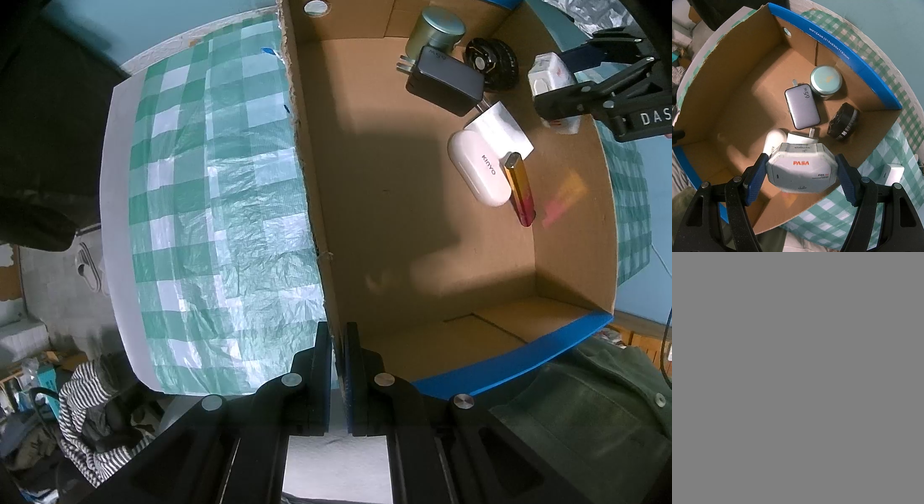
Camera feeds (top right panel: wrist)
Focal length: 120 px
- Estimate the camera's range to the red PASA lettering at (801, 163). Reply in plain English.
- The red PASA lettering at (801, 163) sits 9.6 centimetres from the camera.
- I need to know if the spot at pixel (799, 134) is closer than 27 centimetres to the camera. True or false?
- true
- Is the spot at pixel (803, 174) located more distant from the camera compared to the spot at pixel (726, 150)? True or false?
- false
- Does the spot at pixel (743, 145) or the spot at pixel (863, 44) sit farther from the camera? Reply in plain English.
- Looking at the spot at pixel (743, 145) and the spot at pixel (863, 44), the one further back is the spot at pixel (863, 44).
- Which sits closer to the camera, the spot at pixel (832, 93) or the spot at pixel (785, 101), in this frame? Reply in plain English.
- Of the two, the spot at pixel (832, 93) and the spot at pixel (785, 101), the one nearest the camera is the spot at pixel (832, 93).
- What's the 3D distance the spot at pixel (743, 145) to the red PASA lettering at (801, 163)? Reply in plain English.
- In the real scene, the spot at pixel (743, 145) and the red PASA lettering at (801, 163) are separated by 17.6 centimetres, point to point.
